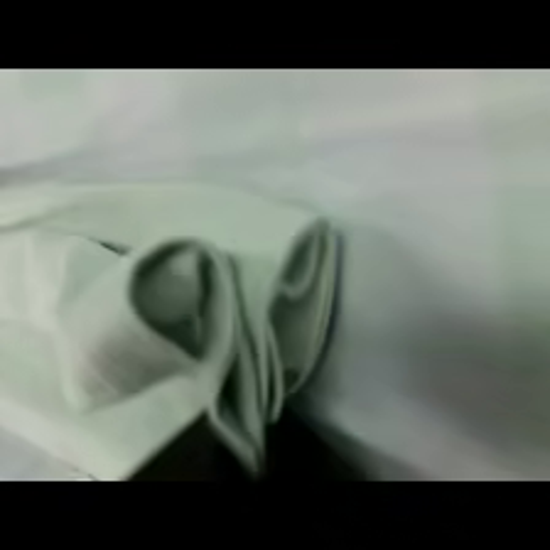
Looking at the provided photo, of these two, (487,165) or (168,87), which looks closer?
(487,165)

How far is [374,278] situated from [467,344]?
28mm

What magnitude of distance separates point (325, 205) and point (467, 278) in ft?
0.13

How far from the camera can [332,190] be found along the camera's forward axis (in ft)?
0.47

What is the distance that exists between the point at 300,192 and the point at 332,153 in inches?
0.58

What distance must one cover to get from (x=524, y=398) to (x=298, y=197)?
75 millimetres

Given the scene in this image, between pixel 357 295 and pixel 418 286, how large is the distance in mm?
16

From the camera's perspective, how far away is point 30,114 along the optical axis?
8.97 inches

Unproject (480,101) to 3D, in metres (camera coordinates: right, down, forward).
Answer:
(0.048, -0.041, 0.113)

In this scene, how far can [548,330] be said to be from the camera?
0.12 meters

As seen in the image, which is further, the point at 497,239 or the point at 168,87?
the point at 168,87

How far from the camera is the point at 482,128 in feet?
0.38

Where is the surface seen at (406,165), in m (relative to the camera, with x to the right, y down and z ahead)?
(0.038, -0.032, 0.128)

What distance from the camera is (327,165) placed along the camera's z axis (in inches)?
5.64

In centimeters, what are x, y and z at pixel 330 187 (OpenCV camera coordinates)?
(2.4, -3.0, 14.5)

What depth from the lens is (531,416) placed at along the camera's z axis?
133 millimetres

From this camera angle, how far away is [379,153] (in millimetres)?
132

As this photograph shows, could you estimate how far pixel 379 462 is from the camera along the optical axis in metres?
0.15

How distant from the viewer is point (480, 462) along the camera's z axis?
0.15m

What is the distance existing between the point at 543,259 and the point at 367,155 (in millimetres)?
45
